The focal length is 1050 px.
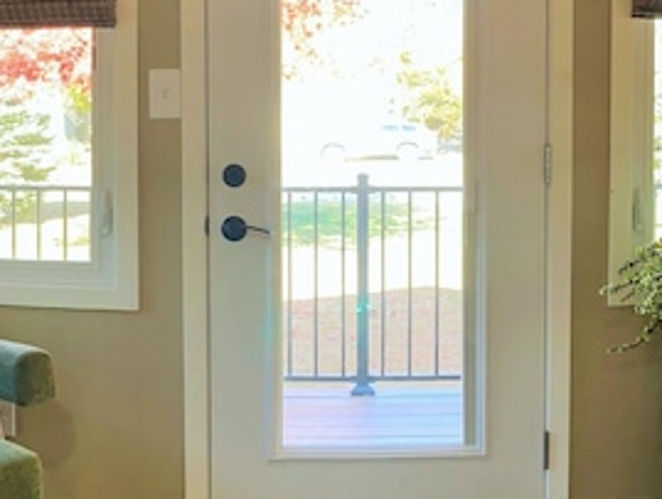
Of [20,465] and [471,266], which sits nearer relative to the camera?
[20,465]

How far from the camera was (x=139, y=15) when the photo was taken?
2723 millimetres

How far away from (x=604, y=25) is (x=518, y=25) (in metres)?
0.24

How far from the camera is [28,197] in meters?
2.85

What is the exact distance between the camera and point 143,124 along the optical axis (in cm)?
274

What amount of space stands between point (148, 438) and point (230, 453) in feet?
0.74

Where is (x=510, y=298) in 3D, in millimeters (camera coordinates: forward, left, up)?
(2808, -478, -132)

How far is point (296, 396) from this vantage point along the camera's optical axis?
2.91 metres

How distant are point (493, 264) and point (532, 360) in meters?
0.29

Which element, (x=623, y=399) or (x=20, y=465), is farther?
(x=623, y=399)

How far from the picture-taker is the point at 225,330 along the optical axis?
2.77 m

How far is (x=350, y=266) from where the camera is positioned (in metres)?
3.12

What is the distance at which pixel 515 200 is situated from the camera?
9.15 feet

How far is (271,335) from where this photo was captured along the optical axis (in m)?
2.77

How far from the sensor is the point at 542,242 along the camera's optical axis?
2.81m

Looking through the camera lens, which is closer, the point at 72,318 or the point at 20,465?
the point at 20,465

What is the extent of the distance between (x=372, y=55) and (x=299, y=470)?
1120 millimetres

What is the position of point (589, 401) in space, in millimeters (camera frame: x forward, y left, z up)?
(2884, -706, -418)

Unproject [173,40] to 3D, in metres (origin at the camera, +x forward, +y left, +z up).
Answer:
(2.72, 0.41, 0.54)

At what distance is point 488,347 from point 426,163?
521 mm

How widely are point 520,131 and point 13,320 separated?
1466mm
